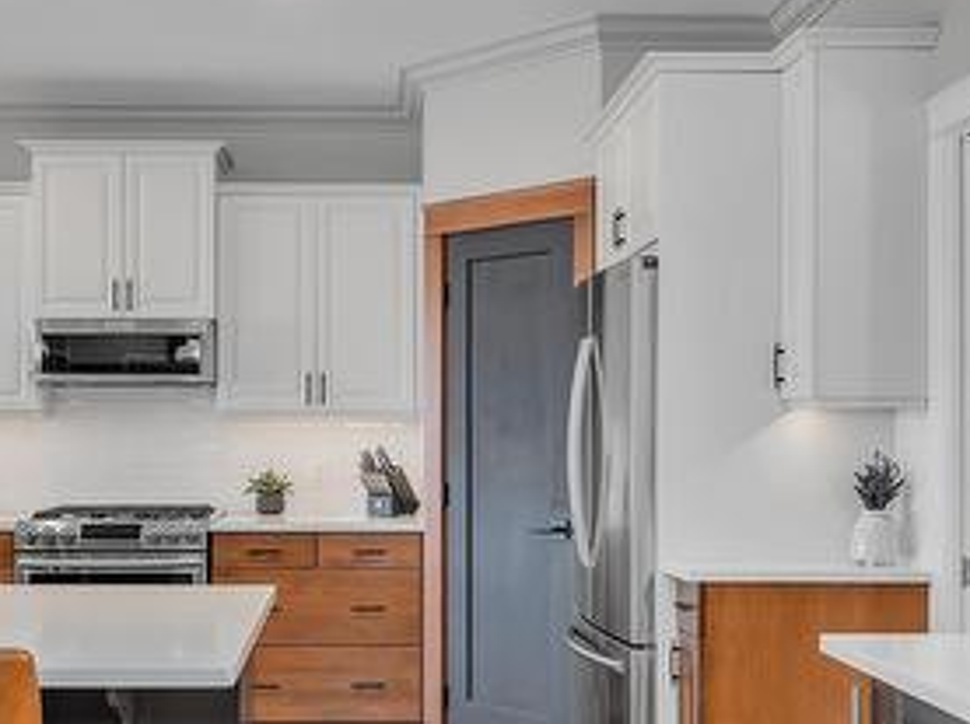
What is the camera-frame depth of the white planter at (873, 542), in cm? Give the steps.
Edge pixels: (877, 509), (877, 567)
Actual size across the view ≈ 16.3 cm
Apparent size = 567 − 509 = 58 px
Focal length ≈ 1320 px
Depth = focal length × actual size ÷ apparent size = 1320 × 16.3 ÷ 58 = 371.0 cm
